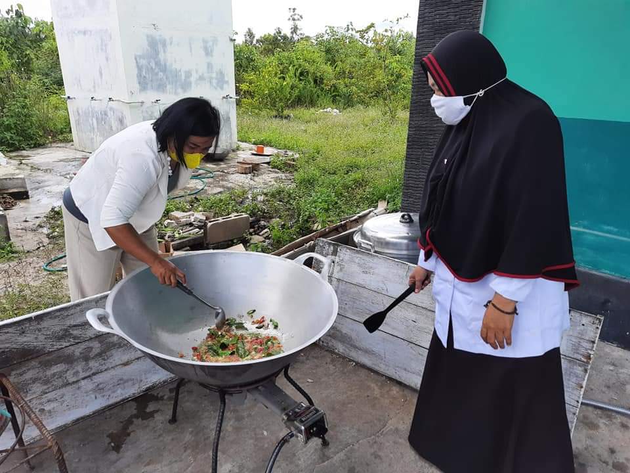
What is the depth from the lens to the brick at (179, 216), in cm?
524.2
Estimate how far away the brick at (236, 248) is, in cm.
396.3
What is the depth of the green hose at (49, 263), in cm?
433.6
